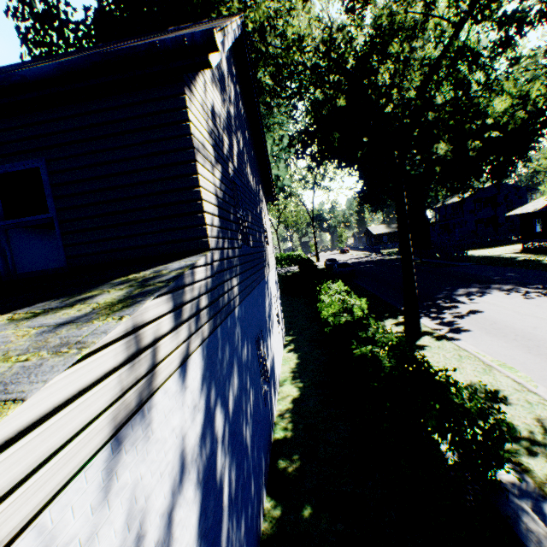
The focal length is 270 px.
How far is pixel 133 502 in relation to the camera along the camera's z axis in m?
1.60

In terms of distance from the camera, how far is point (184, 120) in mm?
3535

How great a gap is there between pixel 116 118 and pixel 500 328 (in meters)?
14.0

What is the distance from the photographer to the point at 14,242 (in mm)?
10984

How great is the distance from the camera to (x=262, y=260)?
9.00 meters

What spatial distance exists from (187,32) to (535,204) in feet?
144

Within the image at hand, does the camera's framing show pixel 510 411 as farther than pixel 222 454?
Yes

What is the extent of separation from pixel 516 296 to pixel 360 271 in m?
20.1

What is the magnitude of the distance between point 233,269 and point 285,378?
19.3 ft

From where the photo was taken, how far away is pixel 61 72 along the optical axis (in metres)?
3.18

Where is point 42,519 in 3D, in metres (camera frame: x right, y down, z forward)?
(-0.92, 0.98, 1.09)

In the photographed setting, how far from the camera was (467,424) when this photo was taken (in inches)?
128

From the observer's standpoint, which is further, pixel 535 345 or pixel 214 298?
pixel 535 345

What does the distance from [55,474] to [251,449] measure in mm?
3860

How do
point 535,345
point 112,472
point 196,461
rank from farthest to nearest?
point 535,345 → point 196,461 → point 112,472

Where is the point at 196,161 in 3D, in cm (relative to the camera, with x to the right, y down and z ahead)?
(-101, -146, 358)

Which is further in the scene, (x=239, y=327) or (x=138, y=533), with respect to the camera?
(x=239, y=327)

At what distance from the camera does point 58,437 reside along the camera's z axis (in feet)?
3.93

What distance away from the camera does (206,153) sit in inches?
161

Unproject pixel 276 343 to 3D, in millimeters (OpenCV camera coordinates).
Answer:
(107, 2481, 9742)

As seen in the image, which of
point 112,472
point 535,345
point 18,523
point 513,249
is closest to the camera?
point 18,523

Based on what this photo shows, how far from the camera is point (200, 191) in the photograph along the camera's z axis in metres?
3.61

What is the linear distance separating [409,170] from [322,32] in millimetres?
39362
